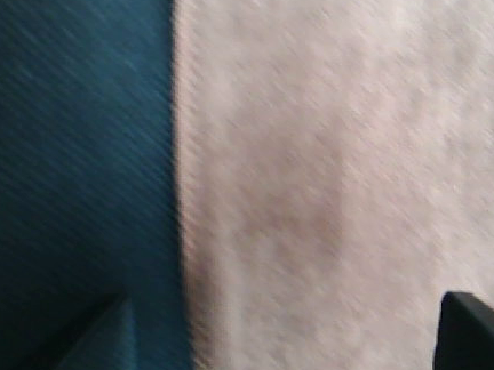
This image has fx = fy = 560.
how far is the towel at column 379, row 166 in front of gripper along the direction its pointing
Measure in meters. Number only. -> 0.055
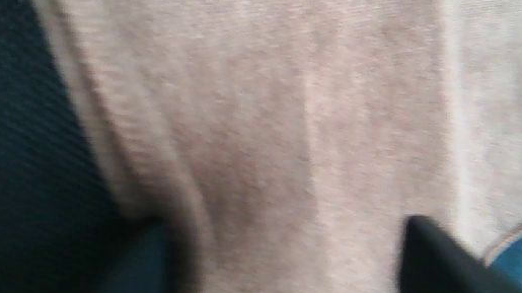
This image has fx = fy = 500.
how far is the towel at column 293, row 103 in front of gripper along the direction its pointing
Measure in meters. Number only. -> 0.033
